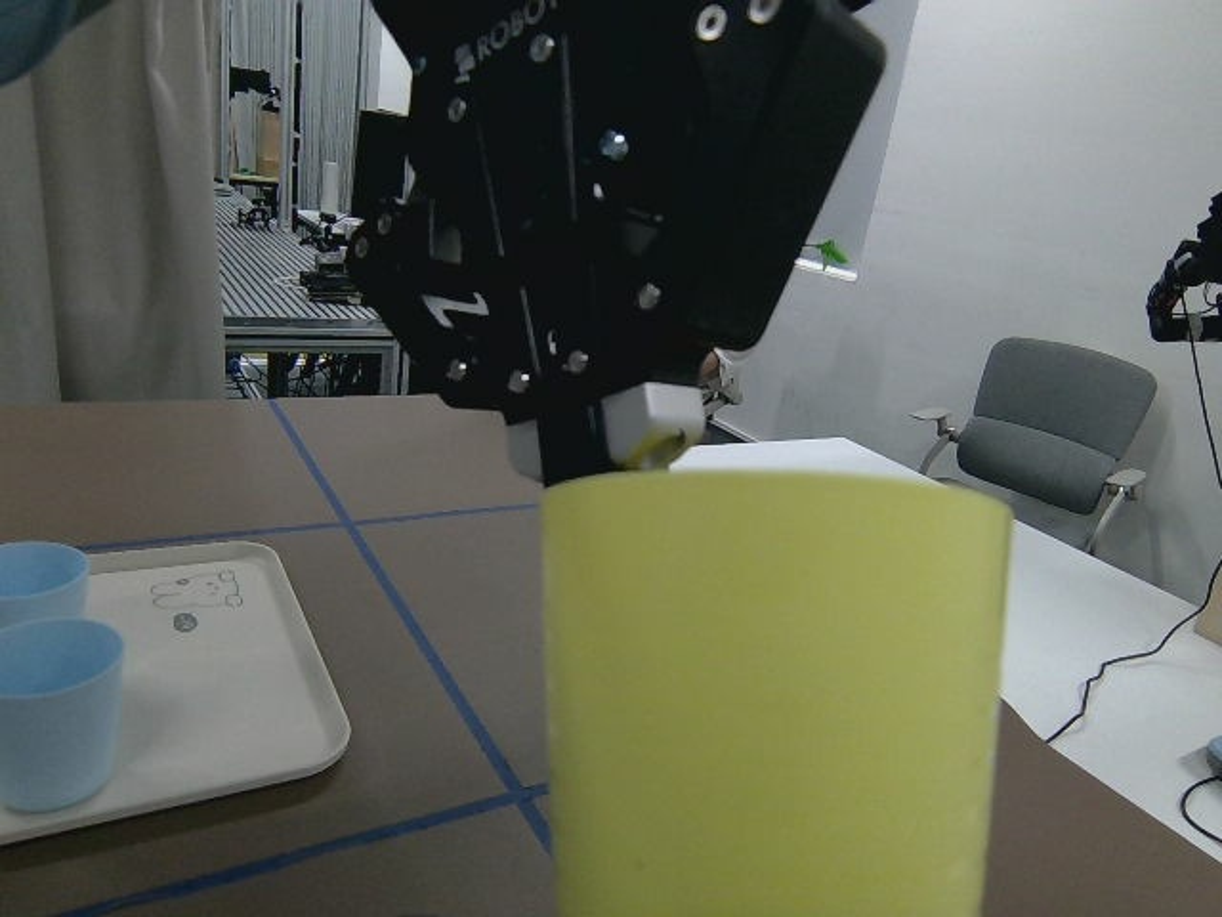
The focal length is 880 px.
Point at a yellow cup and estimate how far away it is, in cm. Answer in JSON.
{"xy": [774, 690], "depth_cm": 11.6}
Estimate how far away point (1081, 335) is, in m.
2.52
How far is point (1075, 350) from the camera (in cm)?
244.3
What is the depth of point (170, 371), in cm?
163.0
